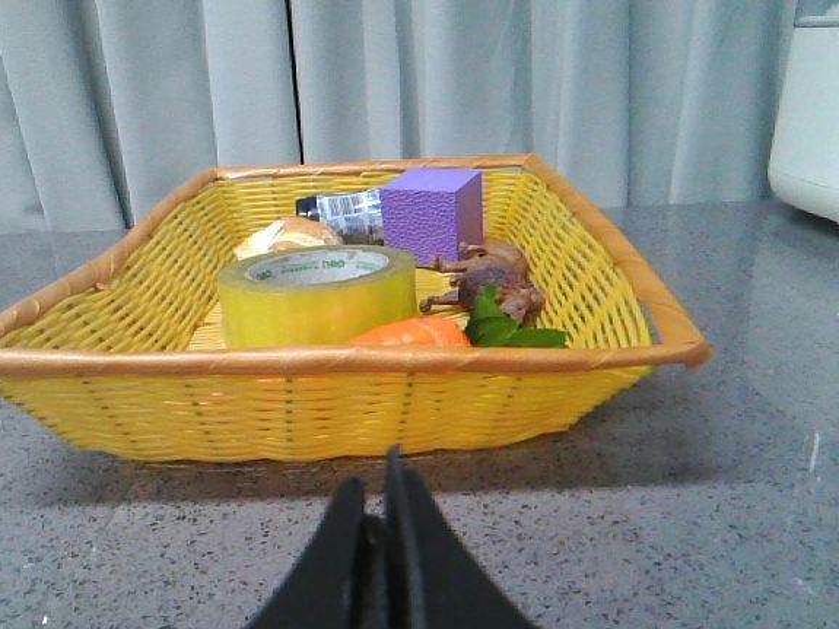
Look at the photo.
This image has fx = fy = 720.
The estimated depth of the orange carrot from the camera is 328 millimeters.
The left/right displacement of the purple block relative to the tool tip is 42 millimeters right.
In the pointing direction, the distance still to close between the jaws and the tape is 239 millimeters.
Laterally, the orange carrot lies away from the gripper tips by 15 millimeters right.
